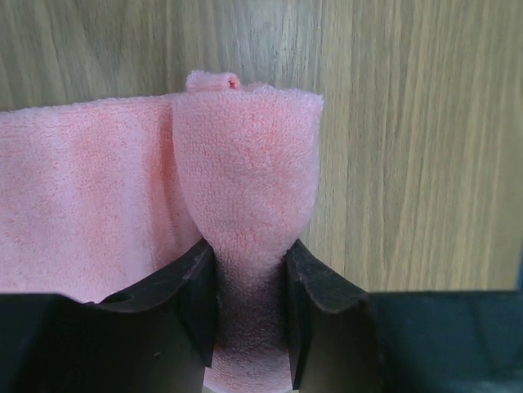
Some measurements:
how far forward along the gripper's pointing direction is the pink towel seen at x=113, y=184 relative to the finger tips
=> Estimated 0.3 inches.
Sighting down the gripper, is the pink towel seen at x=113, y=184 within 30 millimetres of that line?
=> No.
